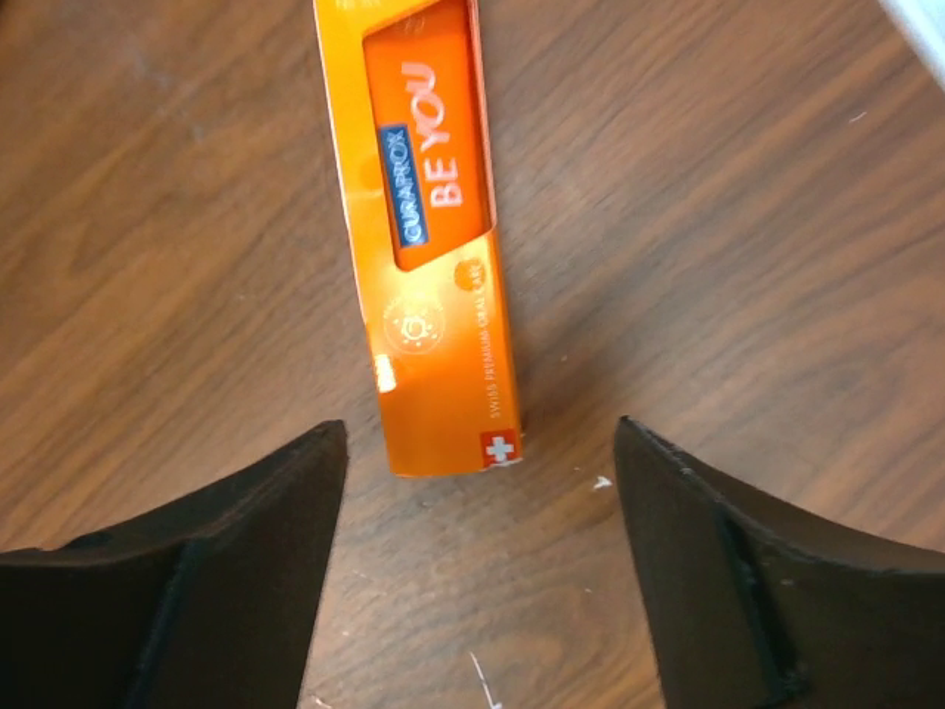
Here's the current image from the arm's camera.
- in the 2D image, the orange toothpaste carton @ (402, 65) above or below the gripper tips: above
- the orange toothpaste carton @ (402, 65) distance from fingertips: 4 in
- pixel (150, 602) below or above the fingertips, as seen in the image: below
